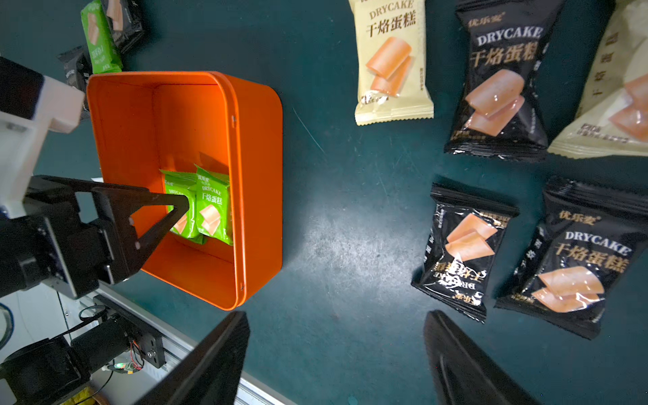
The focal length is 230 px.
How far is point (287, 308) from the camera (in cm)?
26.0
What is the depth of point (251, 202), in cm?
18.6
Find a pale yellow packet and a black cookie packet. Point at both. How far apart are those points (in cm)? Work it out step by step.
Pale yellow packet: pixel (390, 23), depth ≈ 14.7 cm
Black cookie packet: pixel (471, 220), depth ≈ 15.1 cm
Gap in the image plane ≈ 13.2 cm
Depth gap = 15.1 − 14.7 = 0.4 cm
Straight-line distance = √(gap in the image plane² + depth gap²) = √(13.2² + 0.4²) = 13.2 cm
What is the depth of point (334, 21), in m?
0.176
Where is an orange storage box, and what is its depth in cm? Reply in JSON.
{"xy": [169, 120], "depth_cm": 27.2}
